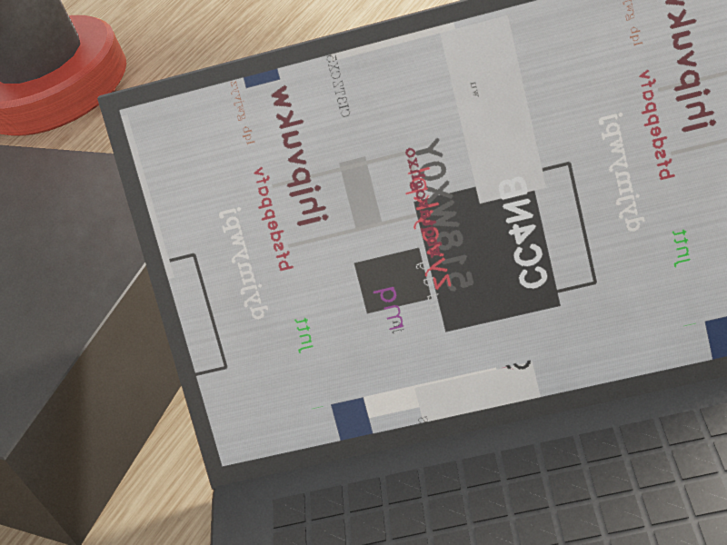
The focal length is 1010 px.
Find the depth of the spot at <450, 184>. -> ~0.474 m
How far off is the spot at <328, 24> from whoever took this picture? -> ~0.838 m
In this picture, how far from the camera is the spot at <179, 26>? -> ~0.900 m
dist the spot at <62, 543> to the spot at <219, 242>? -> ~0.182 m
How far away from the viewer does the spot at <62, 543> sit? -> ~0.525 m
